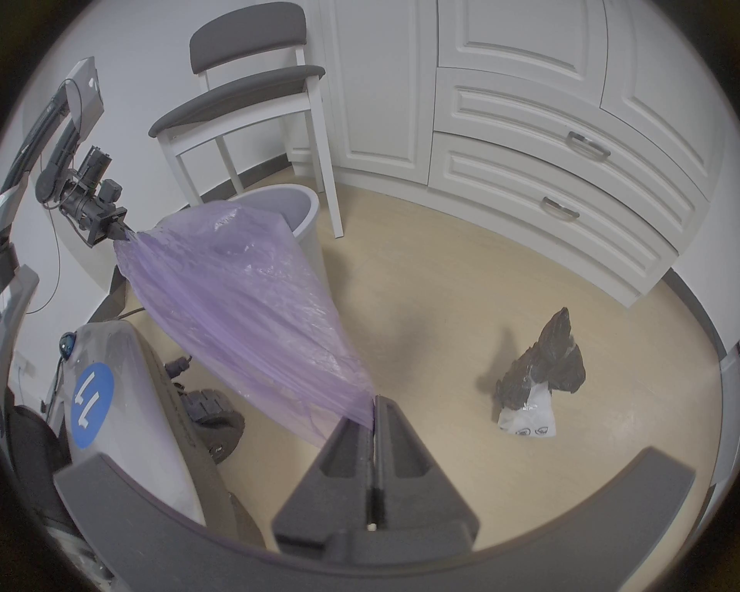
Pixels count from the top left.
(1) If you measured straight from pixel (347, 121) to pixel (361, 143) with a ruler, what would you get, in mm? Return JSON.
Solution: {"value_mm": 100}
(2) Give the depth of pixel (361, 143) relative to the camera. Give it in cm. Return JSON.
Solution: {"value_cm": 61.9}
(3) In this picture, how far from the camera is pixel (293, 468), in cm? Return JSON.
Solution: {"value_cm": 24.1}
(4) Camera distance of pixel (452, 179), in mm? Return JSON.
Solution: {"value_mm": 532}
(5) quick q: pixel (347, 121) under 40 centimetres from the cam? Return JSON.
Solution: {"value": false}
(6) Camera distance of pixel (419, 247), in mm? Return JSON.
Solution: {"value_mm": 535}
